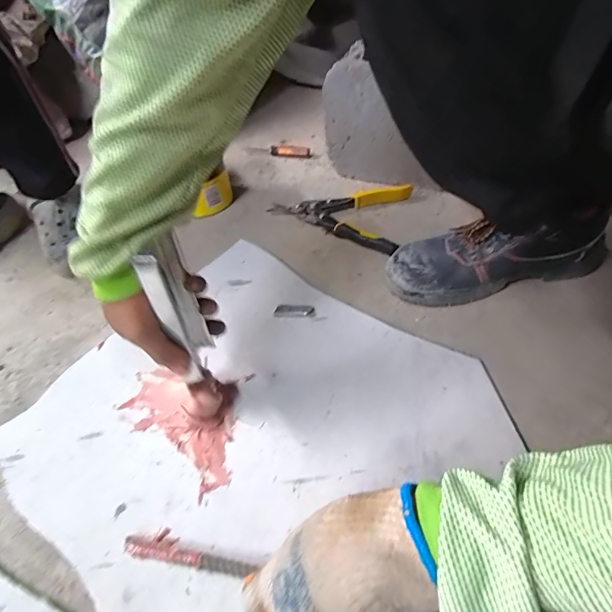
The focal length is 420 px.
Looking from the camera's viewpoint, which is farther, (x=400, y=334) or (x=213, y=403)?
(x=400, y=334)

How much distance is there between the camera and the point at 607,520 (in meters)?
0.183

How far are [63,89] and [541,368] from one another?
4.078ft

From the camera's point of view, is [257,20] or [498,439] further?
[498,439]

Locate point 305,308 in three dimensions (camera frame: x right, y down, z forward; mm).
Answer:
(0, 3, 544)

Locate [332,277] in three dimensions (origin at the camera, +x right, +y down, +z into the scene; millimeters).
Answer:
(38, -41, 597)

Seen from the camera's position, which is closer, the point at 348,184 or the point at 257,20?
the point at 257,20

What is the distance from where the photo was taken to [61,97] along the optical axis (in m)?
1.073

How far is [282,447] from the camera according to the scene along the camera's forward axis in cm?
41.9

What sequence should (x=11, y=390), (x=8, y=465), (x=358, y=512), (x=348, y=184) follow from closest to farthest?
1. (x=358, y=512)
2. (x=8, y=465)
3. (x=11, y=390)
4. (x=348, y=184)

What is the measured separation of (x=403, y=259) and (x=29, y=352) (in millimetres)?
508

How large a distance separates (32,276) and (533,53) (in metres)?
0.726

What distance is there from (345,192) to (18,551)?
663 millimetres

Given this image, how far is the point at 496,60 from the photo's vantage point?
0.864 ft

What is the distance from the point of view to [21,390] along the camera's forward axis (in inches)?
20.34

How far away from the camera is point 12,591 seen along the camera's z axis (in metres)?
0.353

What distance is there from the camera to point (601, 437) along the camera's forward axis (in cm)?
38.5

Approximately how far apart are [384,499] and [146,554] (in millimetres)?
229

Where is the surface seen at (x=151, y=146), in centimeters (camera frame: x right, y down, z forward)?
(-11.0, -11.3, 29.7)

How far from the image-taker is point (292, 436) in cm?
42.6

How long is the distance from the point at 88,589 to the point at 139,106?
38.7 cm

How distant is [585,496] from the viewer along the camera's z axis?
196 mm

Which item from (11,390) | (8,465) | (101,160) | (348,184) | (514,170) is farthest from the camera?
(348,184)
